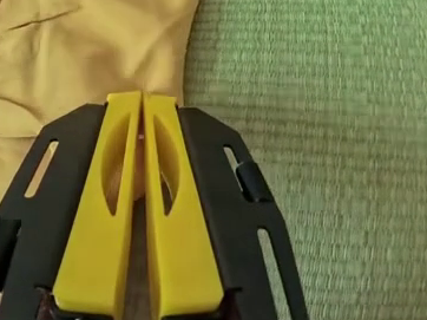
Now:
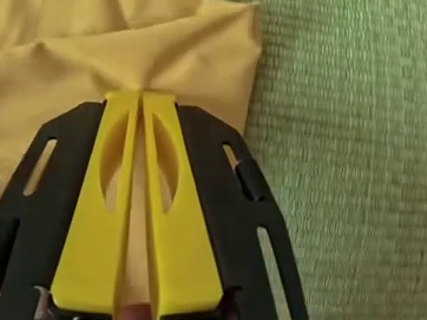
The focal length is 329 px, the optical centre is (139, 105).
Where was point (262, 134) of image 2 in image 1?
out of view
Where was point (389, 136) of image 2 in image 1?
out of view
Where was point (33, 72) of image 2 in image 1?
out of view
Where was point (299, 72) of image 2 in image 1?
out of view
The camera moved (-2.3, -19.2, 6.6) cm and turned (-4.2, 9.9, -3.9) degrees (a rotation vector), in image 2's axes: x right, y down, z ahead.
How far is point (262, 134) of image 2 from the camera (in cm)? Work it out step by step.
In image 1: out of view, so can't triangulate
Depth by eye: about 18.1 cm
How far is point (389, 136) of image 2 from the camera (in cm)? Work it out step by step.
In image 1: out of view, so can't triangulate
Depth by eye: about 16.7 cm
